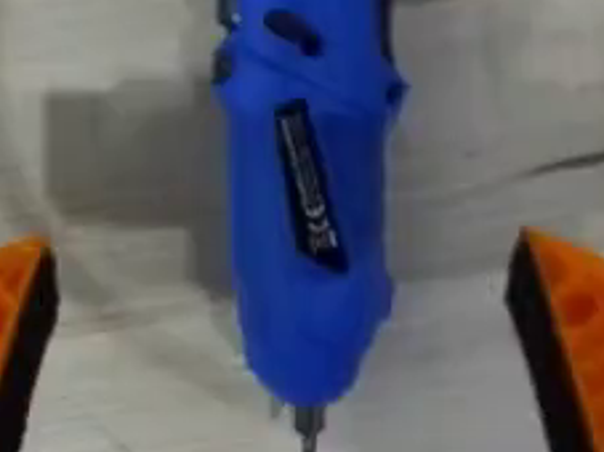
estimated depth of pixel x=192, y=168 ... 30.9 cm.
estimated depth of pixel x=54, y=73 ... 29.6 cm.
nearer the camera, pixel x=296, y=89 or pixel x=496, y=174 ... Pixel x=296, y=89.
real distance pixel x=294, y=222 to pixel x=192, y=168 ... 5.2 cm.
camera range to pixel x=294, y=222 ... 27.2 cm.
